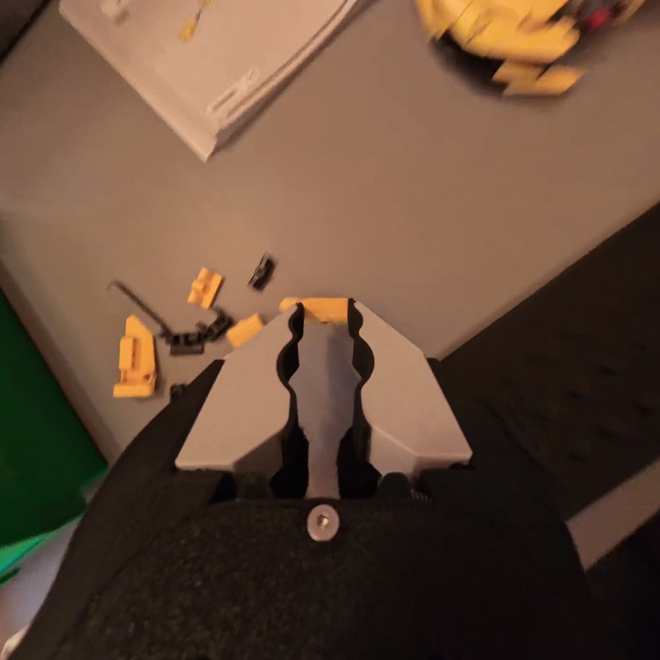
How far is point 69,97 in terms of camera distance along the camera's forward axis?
8.67 inches

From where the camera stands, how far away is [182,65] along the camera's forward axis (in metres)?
0.207

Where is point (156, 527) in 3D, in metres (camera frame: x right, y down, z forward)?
(-0.033, 0.037, 0.052)

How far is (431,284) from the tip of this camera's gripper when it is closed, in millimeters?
76

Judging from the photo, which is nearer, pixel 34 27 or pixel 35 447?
pixel 35 447

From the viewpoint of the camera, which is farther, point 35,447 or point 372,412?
point 35,447

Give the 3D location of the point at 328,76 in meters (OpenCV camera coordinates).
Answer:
(-0.001, -0.183, 0.200)

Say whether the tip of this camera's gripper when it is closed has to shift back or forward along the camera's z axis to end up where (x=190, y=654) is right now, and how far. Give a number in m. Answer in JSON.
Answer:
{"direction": "back", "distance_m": 0.116}

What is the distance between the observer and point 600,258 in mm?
162

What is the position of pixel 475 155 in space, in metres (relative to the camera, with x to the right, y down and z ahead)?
(0.098, -0.117, 0.186)

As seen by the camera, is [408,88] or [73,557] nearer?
[73,557]

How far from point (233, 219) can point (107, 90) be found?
152 mm

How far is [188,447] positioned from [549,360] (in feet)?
0.582

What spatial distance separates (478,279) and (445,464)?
0.493 feet

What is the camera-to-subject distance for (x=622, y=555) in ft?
0.527

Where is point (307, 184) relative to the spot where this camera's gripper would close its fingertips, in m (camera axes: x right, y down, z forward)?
(-0.016, -0.089, 0.044)

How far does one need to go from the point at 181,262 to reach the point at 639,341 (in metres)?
0.283

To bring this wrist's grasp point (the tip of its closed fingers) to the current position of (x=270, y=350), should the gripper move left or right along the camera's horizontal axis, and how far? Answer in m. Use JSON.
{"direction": "left", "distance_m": 0.021}

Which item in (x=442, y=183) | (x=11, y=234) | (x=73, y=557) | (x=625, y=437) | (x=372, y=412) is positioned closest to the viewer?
(x=73, y=557)

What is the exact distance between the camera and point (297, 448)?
0.179 meters

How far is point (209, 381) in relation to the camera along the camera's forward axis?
86 millimetres

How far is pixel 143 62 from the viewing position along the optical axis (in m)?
0.212

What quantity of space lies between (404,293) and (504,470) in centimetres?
13.5

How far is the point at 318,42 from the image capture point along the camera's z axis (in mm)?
198

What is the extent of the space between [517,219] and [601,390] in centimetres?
11.1

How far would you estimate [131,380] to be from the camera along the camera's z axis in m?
0.192

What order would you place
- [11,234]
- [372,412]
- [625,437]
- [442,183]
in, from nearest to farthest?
1. [372,412]
2. [625,437]
3. [442,183]
4. [11,234]
